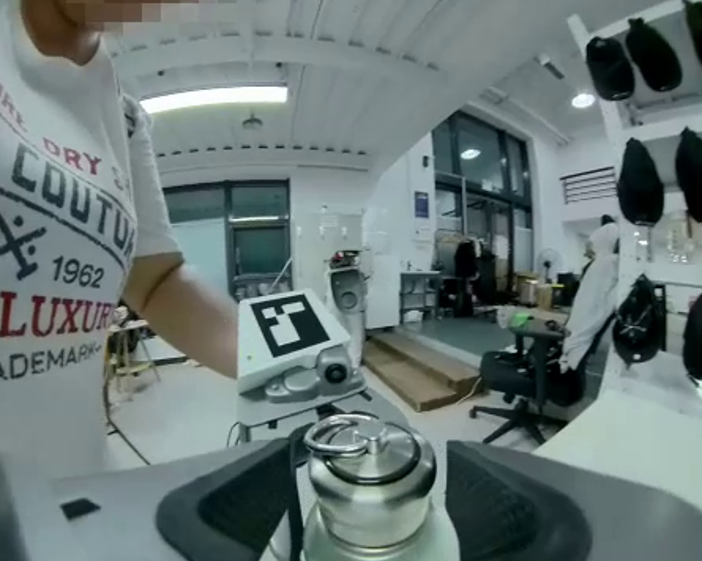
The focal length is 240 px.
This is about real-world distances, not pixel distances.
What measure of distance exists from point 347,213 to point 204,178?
211.8 centimetres

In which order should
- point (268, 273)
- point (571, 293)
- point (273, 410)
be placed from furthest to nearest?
point (571, 293) > point (268, 273) > point (273, 410)

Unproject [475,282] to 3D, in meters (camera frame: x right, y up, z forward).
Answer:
(2.188, 0.008, 3.910)

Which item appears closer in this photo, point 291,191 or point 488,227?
point 291,191

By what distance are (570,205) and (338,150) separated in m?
5.411

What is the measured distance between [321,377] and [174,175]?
3936mm

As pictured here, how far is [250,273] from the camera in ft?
10.991

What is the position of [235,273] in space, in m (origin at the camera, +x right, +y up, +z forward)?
(-1.644, 0.135, 3.287)

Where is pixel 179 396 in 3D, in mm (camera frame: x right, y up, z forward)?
(-1647, -1021, 1817)

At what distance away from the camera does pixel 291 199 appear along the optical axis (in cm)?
322.2

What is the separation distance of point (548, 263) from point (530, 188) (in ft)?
5.978

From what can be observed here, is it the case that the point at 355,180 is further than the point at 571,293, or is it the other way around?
the point at 571,293

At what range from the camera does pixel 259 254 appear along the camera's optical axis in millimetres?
3393

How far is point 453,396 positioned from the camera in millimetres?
1536

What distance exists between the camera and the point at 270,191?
3.436 m

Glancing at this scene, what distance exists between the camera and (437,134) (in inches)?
162.92

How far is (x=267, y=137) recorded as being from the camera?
2788 millimetres

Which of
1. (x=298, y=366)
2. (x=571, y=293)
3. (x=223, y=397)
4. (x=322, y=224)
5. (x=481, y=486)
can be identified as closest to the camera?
(x=481, y=486)

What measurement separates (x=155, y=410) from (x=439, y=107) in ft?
12.375

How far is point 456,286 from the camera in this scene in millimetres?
3960

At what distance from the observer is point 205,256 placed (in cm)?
318.3

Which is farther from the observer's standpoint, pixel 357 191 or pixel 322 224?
pixel 357 191

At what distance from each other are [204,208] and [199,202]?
123mm
